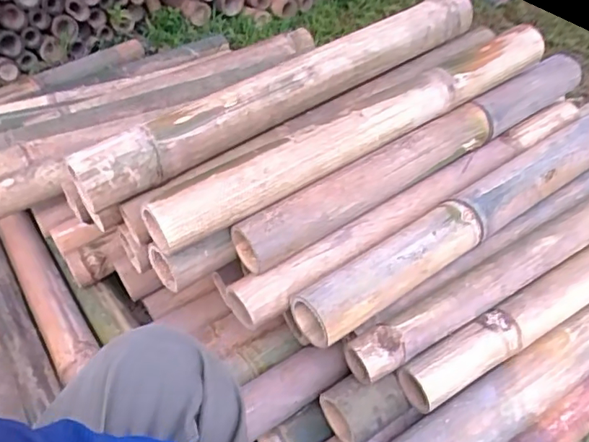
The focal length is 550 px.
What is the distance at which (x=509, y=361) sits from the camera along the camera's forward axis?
2.069 feet

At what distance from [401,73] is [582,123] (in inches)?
10.90

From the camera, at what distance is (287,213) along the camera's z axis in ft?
1.996

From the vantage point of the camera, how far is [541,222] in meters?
0.725

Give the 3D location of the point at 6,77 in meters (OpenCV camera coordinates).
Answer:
(-0.801, -0.399, 1.535)

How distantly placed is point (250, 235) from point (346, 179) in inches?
5.43

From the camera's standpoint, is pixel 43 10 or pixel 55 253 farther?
pixel 43 10

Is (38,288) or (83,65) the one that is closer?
(38,288)

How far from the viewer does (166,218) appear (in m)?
0.570

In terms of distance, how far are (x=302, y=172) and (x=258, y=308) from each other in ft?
0.532

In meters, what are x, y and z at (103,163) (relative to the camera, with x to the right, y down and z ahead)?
(-0.200, -0.060, 0.576)

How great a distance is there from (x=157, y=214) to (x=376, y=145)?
0.911 feet

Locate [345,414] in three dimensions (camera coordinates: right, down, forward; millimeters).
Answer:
(57, 214, 612)

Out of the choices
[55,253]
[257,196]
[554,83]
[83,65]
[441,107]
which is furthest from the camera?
[83,65]

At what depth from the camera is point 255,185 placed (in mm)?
605

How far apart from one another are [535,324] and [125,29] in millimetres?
1429

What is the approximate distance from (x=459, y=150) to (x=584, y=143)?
0.583 feet

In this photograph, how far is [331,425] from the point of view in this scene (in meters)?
0.654

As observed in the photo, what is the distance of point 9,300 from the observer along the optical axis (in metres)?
0.841

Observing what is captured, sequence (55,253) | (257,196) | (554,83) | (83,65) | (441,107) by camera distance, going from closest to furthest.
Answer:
(257,196), (441,107), (554,83), (55,253), (83,65)

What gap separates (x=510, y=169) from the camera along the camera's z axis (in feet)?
2.360

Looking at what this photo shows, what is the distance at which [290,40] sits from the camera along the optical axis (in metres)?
1.115

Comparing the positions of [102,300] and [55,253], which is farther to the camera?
[55,253]
